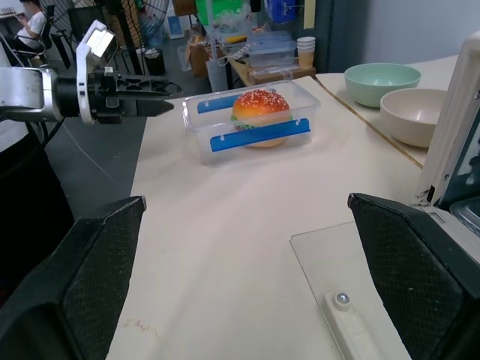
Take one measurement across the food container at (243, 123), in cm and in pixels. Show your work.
Physical size ≈ 18.6 cm
Endpoints: (189, 133), (316, 110)
Size in pixels = sqrt((316 - 189)^2 + (133 - 110)^2) = 129 px
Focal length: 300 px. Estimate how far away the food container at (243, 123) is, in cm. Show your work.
Depth = focal length * physical size / size in pixels = 300 * 18.6 / 129 = 43.3 cm
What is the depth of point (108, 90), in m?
0.364
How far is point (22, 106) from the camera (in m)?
0.330
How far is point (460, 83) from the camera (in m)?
0.225
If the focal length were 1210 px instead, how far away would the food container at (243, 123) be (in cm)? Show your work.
Depth = focal length * physical size / size in pixels = 1210 * 18.6 / 129 = 174.5 cm
